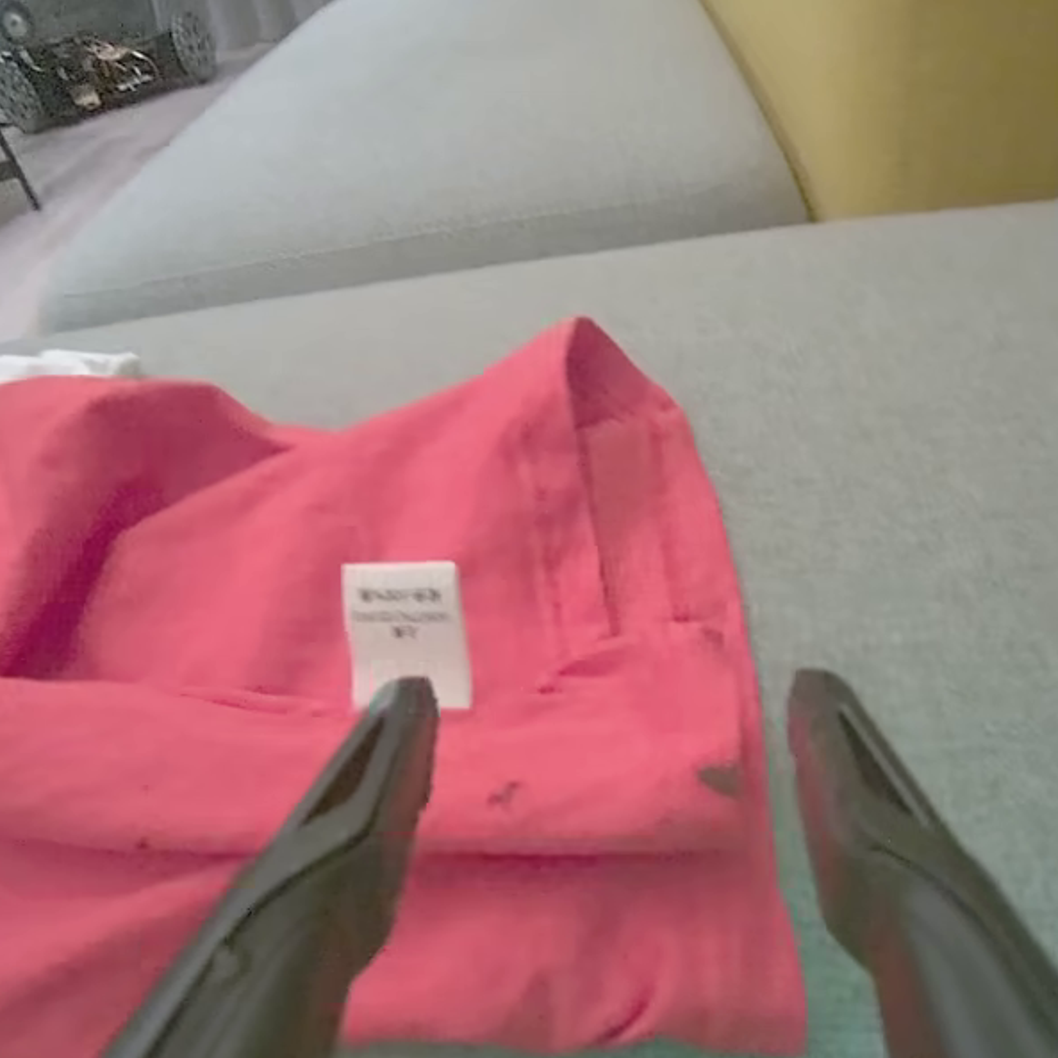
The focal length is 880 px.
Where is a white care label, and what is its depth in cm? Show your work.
Location: (404, 598)
Endpoints: (348, 637), (464, 634)
Apparent size = sqrt((464 - 348)**2 + (637 - 634)**2) = 116 px
Real size ~ 2.5 cm
Depth = focal length * real size / apparent size = 880 * 2.5 / 116 = 19.0 cm
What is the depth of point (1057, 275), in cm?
31.9
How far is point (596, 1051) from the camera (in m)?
0.156
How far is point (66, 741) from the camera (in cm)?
18.2
